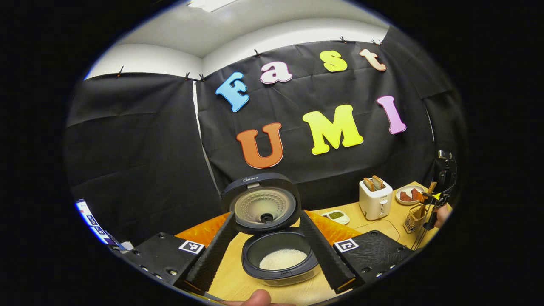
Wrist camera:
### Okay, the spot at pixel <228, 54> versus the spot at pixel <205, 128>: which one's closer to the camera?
The spot at pixel <205, 128>

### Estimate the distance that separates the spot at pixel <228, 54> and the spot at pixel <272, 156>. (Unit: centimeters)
Roughly 156.6 centimetres

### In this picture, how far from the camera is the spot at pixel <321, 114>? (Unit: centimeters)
Roughly 75.1 centimetres

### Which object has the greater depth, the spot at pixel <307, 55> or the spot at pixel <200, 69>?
The spot at pixel <200, 69>

